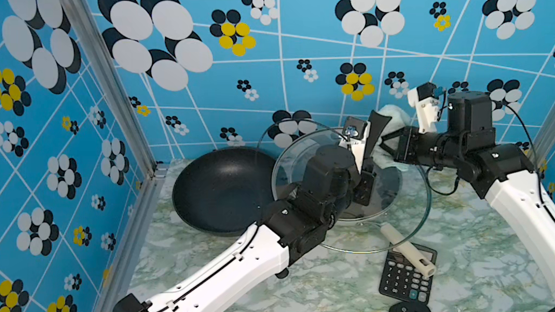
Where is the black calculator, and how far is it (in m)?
(403, 270), 0.975 m
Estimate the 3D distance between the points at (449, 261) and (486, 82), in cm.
48.0
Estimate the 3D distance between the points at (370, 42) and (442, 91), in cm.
34.6
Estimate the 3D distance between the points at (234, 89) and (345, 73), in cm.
30.1
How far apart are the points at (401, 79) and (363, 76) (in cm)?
9.9
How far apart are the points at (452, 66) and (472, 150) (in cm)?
48.8
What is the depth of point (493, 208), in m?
0.58
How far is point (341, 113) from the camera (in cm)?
113.5
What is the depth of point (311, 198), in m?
0.56
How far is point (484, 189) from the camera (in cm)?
58.4
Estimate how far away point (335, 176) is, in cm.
54.1
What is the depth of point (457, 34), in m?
0.95
